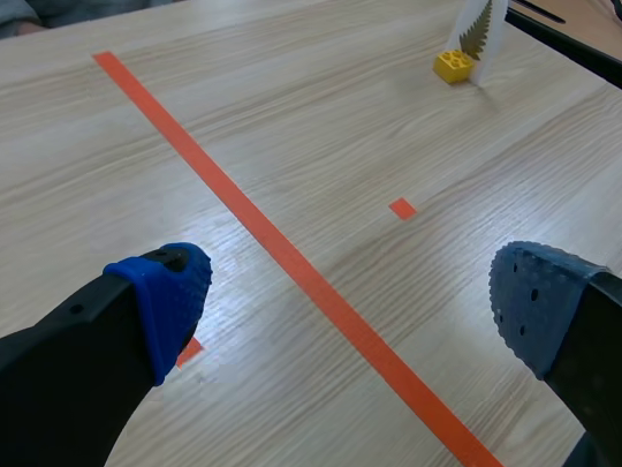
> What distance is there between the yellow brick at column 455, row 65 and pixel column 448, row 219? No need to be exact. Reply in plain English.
Straight-line distance, the yellow brick at column 455, row 65 to pixel column 448, row 219: 0.23 meters.
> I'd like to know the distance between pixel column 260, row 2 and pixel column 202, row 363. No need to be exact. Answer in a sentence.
Measured point to point, pixel column 260, row 2 and pixel column 202, row 363 are 0.47 meters apart.
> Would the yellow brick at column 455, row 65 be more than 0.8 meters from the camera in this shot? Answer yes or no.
No
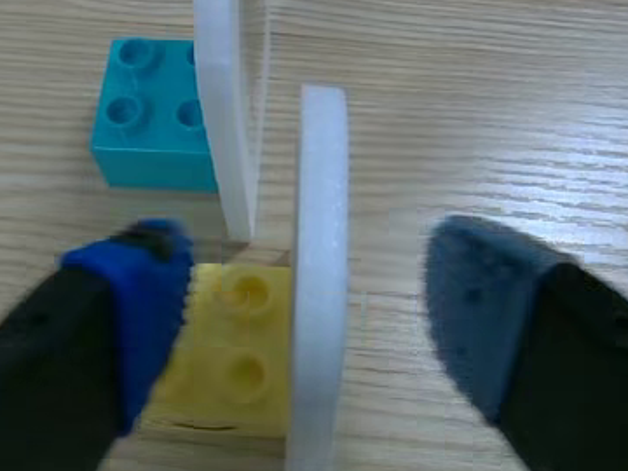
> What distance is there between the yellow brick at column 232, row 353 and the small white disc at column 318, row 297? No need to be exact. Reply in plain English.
Straight-line distance, the yellow brick at column 232, row 353 to the small white disc at column 318, row 297: 0.04 meters.
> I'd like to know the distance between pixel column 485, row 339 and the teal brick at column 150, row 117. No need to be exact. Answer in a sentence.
Measured point to point, pixel column 485, row 339 and the teal brick at column 150, row 117 are 0.09 meters apart.
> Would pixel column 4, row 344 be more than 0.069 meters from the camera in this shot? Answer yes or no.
Yes
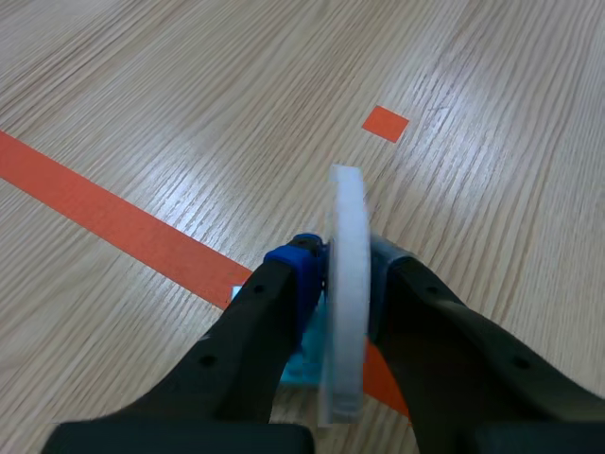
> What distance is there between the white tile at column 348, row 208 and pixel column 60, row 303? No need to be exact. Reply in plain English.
Straight-line distance, the white tile at column 348, row 208 to pixel column 60, row 303: 0.12 meters.
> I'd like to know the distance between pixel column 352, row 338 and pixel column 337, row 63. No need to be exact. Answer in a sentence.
Measured point to point, pixel column 352, row 338 and pixel column 337, row 63 are 0.17 meters apart.
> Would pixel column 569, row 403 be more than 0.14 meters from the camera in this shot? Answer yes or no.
No
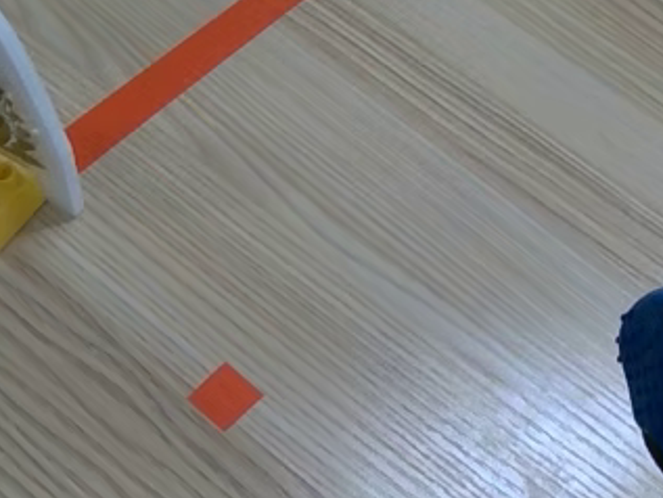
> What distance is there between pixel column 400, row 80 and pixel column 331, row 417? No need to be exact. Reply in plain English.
Straight-line distance, pixel column 400, row 80 to pixel column 331, row 417: 0.17 meters.
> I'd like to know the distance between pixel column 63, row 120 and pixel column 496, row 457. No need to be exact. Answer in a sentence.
Measured point to point, pixel column 63, row 120 and pixel column 496, row 457 are 0.23 meters apart.
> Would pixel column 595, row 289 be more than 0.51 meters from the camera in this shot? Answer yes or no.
No
